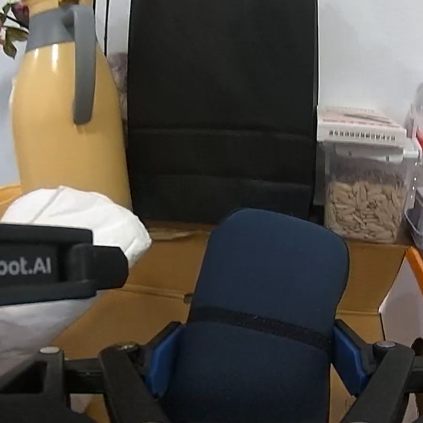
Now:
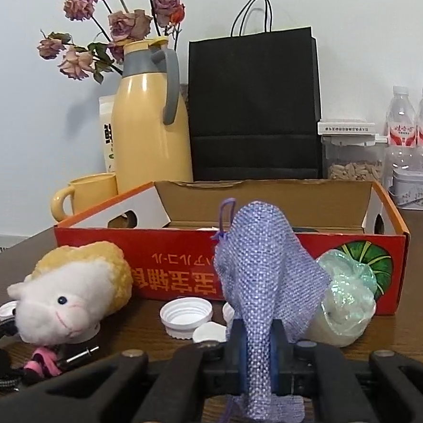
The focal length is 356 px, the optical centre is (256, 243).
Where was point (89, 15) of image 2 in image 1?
out of view
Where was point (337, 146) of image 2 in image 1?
[344, 157]
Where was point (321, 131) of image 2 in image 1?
[322, 136]
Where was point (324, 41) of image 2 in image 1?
out of view
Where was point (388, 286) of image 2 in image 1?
out of view
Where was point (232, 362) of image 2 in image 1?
on the gripper
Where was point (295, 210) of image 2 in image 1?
hidden
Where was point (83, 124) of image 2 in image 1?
hidden
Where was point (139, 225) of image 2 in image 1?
hidden
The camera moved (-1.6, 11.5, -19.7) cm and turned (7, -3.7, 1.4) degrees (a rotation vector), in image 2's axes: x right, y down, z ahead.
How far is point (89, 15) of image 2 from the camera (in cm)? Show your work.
Match in image 1: out of view, so can't triangulate
Depth ≈ 58.0 cm
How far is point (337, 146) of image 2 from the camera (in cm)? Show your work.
Match in image 1: (344, 157)
Lens distortion: too large to triangulate
Depth ≈ 59.5 cm
